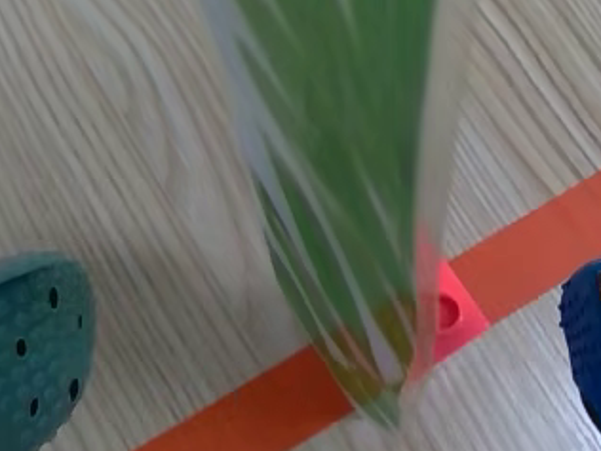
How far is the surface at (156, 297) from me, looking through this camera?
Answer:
About 197mm from the camera.
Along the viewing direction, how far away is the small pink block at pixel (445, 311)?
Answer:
I'd estimate 188mm.
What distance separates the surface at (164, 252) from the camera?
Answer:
201mm, roughly.
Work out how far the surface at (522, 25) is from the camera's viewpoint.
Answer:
210mm or so.
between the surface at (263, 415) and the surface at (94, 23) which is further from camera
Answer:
The surface at (94, 23) is further.
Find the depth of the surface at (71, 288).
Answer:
120mm, roughly.
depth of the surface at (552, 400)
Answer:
It's roughly 179mm from the lens.
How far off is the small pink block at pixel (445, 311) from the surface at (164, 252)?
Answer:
approx 75mm
